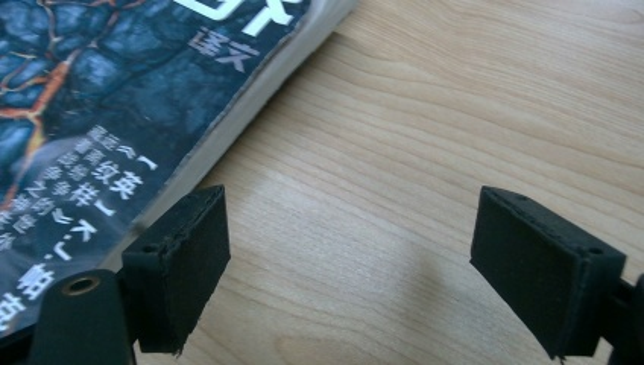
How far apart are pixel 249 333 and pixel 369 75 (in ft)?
0.390

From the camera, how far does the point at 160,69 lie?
0.117 meters

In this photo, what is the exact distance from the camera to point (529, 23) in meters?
0.170

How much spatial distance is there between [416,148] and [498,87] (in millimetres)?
54

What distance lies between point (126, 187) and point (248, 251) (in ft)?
0.149

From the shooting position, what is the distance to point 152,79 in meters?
0.115

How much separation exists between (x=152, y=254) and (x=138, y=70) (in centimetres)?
8.5

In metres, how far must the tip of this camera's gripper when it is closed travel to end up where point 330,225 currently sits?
0.017

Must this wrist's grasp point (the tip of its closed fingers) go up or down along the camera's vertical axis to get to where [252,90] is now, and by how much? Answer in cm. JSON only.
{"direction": "up", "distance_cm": 3.8}

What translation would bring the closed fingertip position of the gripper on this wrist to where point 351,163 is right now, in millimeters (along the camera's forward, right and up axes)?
(23, 4, 14)

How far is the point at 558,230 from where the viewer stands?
0.067m

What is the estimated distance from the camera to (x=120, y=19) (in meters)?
0.127

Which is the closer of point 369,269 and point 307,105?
point 369,269

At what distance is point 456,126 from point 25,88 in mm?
165

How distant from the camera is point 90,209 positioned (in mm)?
96

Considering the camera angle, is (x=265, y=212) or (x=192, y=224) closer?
(x=192, y=224)

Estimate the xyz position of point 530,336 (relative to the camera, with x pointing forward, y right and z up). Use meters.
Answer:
(0.112, 0.071, -0.053)

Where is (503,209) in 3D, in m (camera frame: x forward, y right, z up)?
(0.080, 0.044, -0.007)

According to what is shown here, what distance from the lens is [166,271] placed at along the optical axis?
6.1cm

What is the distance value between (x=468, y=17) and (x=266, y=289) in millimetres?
165

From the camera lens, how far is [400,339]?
0.110 metres

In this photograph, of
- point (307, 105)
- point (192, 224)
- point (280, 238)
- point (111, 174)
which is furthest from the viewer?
point (307, 105)

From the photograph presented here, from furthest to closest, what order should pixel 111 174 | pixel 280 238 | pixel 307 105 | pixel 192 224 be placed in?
pixel 307 105 → pixel 280 238 → pixel 111 174 → pixel 192 224

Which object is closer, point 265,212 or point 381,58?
point 265,212

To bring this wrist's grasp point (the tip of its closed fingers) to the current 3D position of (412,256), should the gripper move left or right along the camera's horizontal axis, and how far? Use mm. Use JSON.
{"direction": "right", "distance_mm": 25}

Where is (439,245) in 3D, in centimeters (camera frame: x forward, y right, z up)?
(12.3, 4.4, -2.4)

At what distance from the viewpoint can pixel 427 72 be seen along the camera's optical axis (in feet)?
0.510
